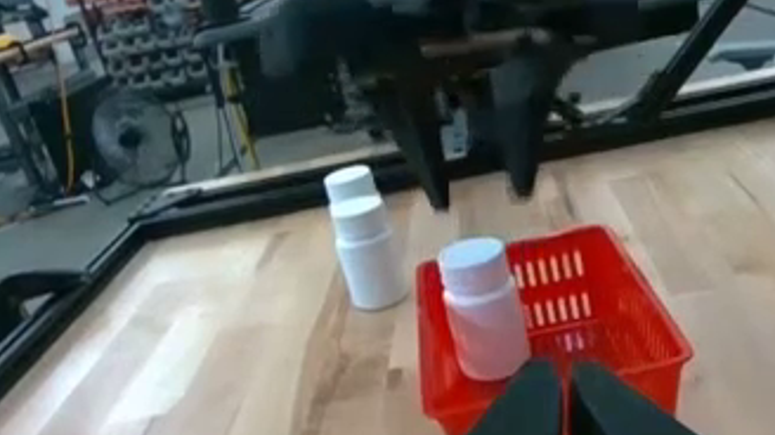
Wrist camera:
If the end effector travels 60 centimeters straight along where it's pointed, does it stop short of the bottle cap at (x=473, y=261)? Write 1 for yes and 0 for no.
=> 0
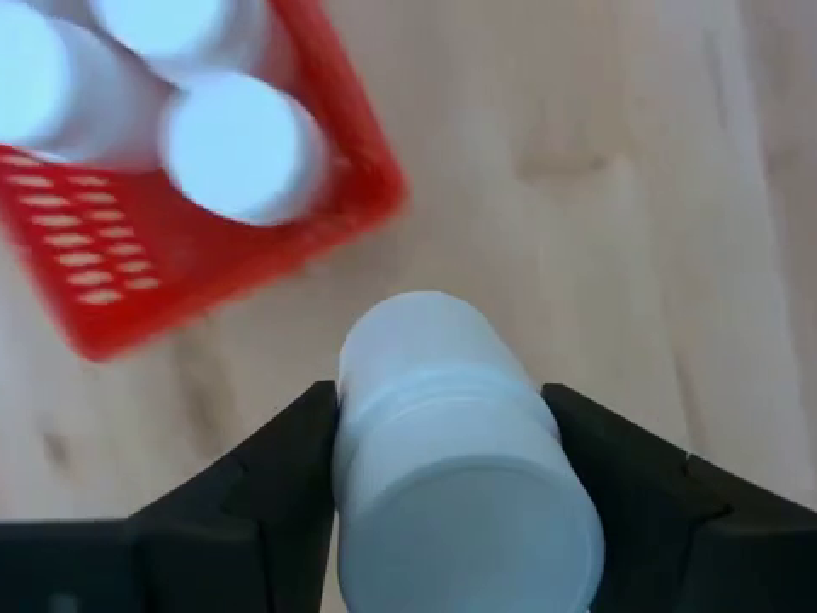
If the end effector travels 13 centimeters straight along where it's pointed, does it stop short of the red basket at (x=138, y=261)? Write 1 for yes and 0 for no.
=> 0
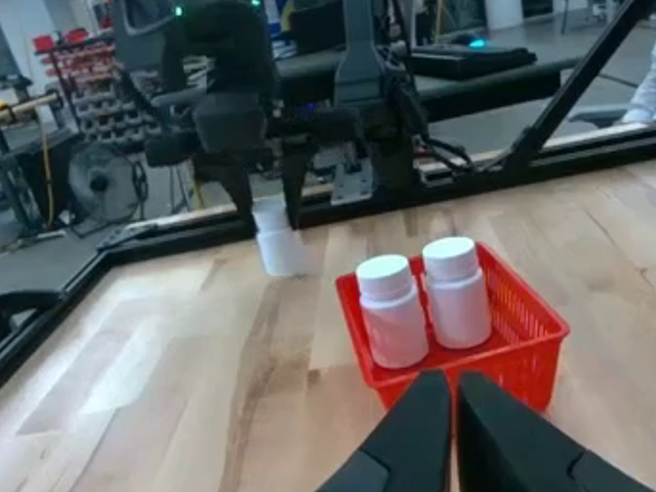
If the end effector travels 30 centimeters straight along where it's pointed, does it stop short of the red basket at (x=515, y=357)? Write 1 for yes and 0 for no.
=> 0
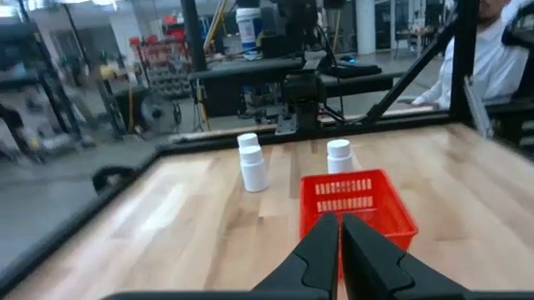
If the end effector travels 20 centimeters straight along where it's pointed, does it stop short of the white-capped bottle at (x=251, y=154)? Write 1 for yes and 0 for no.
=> 1
